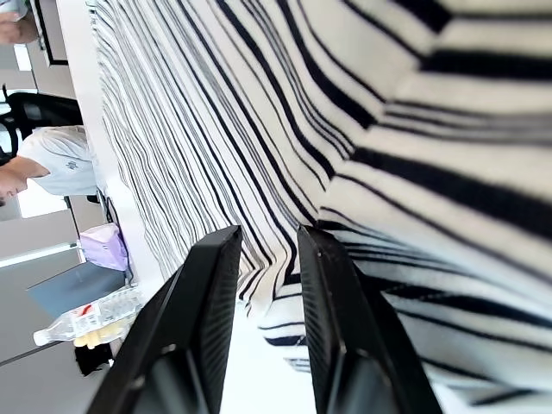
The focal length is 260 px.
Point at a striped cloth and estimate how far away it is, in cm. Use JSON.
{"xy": [384, 124], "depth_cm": 6.8}
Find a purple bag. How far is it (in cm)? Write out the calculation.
Pixel: (102, 245)
Opposite edges: (97, 227), (110, 268)
Span in the image = sqrt((110 - 97)**2 + (268 - 227)**2) = 43 px
True span ~ 11.0 cm
Depth = focal length * true span / span in the image = 260 * 11.0 / 43 = 66.5 cm
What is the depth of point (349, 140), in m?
0.075
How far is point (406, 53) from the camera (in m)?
0.061
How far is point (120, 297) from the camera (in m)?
0.639
